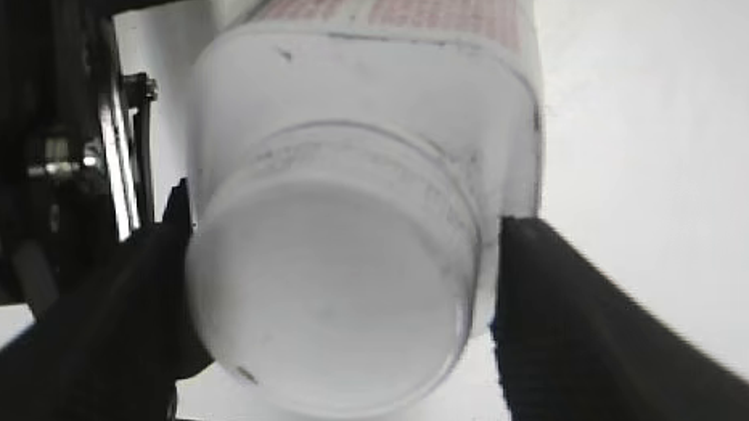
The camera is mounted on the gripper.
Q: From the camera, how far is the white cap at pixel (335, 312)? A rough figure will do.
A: Close to 0.10 m.
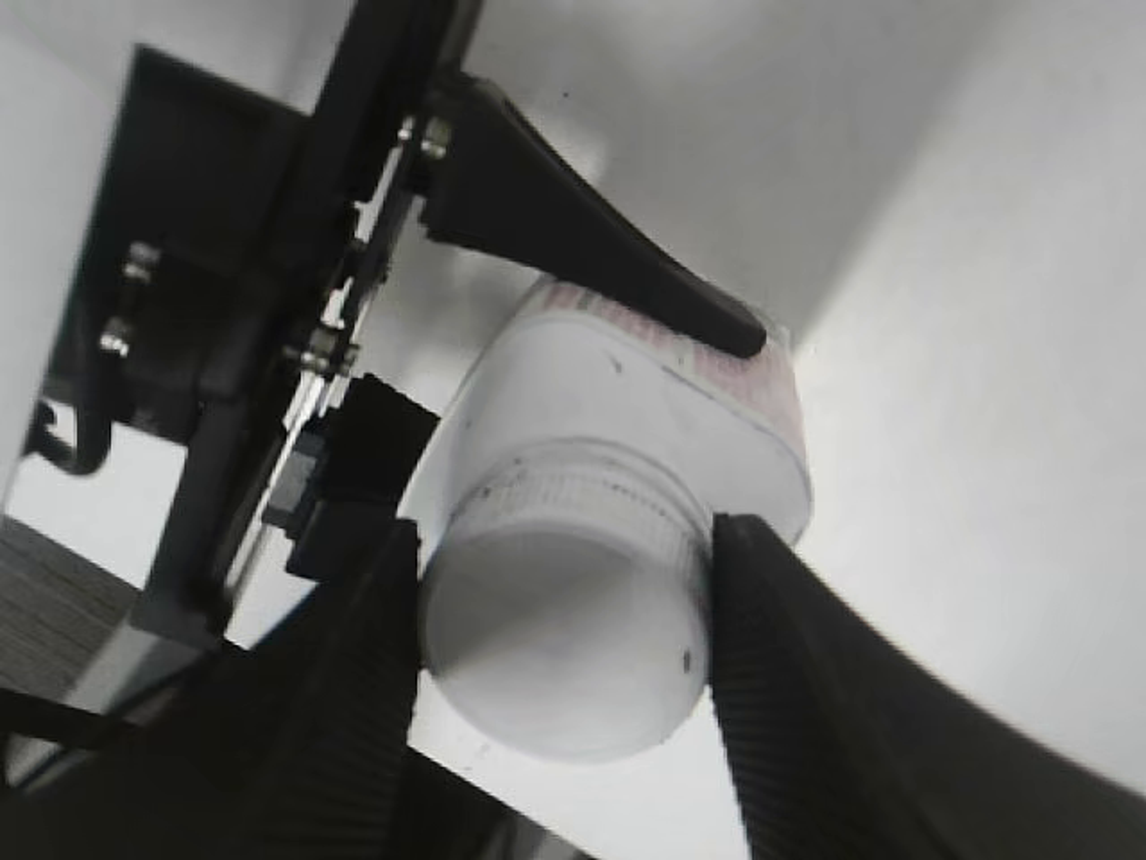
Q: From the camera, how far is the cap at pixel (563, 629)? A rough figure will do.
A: Close to 0.11 m.
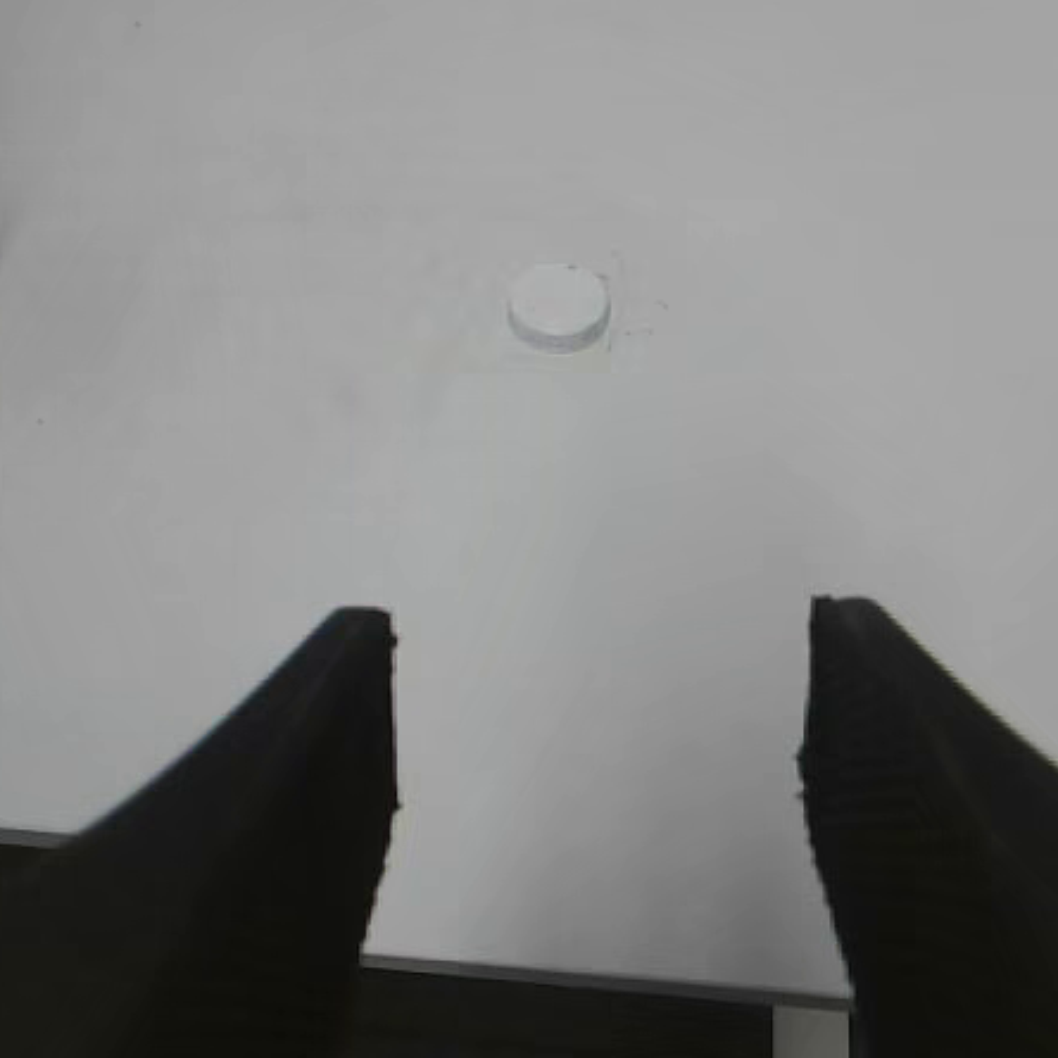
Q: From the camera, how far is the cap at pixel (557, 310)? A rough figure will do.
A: Close to 0.45 m.
